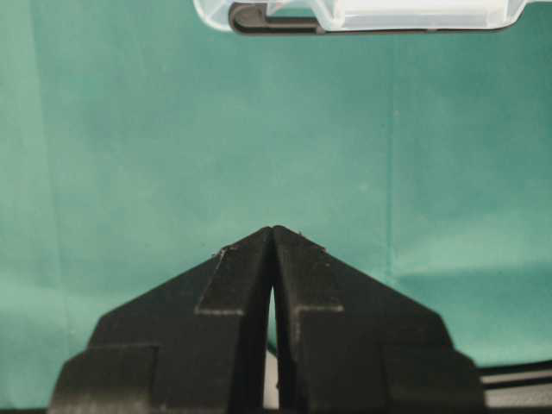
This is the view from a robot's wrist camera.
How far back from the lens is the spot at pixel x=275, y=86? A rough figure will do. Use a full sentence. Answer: The z-distance from the camera to the spot at pixel x=275, y=86 is 37 centimeters.
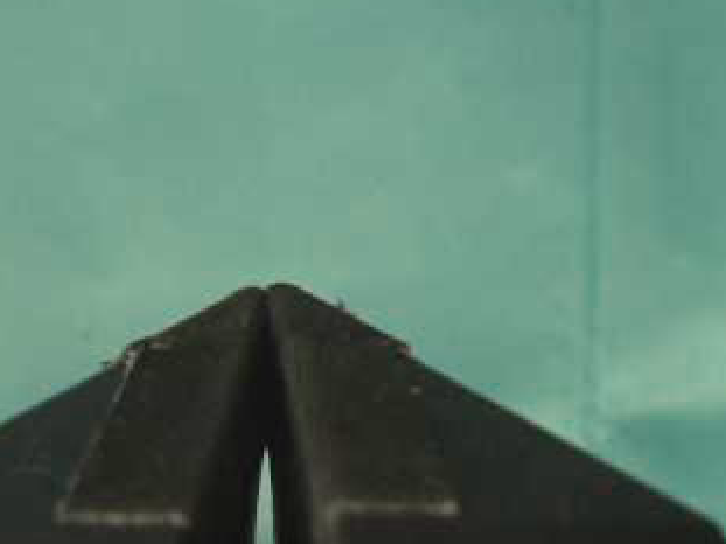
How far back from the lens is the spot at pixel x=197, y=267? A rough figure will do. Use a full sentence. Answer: The z-distance from the camera to the spot at pixel x=197, y=267 is 40 centimeters.
